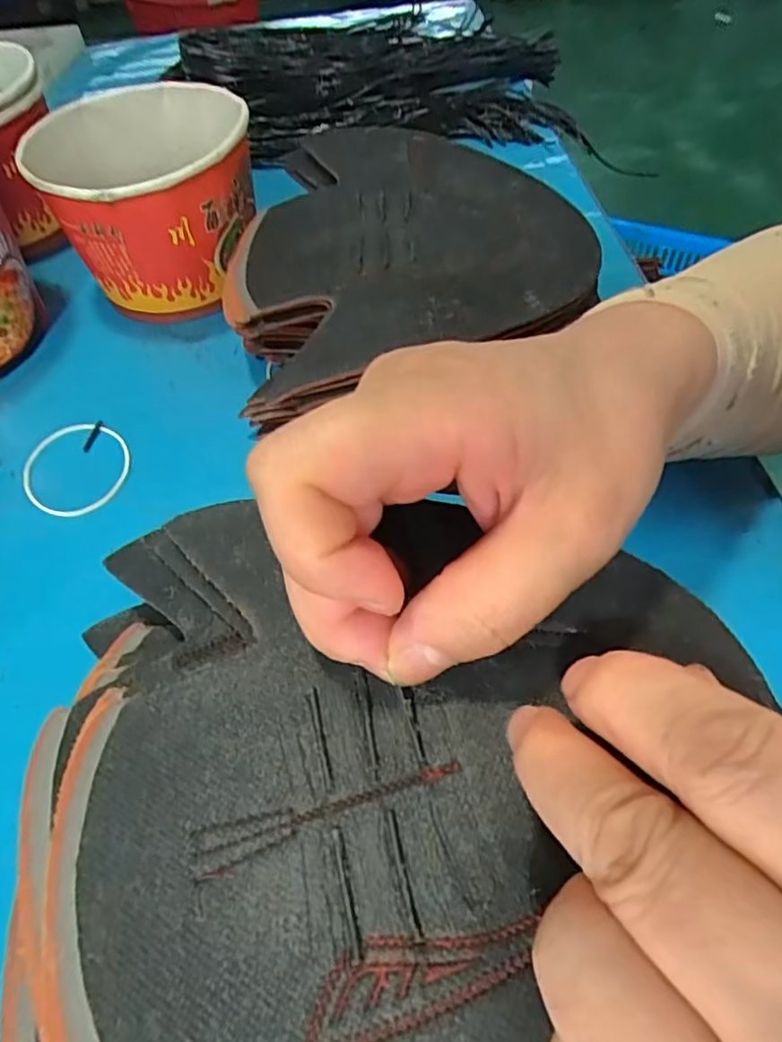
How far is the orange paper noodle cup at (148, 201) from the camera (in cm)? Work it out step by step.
Opposite edges: (17, 169), (252, 169)
True size ≈ 13.2 cm
Size in pixels = 252 − 17 = 235 px
Focal length ≈ 630 px
Distance from the camera = focal length × true size / size in pixels = 630 × 13.2 / 235 = 35.4 cm
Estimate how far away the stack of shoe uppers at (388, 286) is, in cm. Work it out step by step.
Opposite edges: (229, 324), (570, 202)
True size ≈ 18.6 cm
Size in pixels = √((570 − 229)² + (324 − 202)²) = 362 px
Distance from the camera = focal length × true size / size in pixels = 630 × 18.6 / 362 = 32.4 cm
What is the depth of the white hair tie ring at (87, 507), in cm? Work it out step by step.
Opposite edges: (22, 469), (131, 469)
True size ≈ 5.2 cm
Size in pixels = 131 − 22 = 109 px
Distance from the camera = focal length × true size / size in pixels = 630 × 5.2 / 109 = 30.1 cm
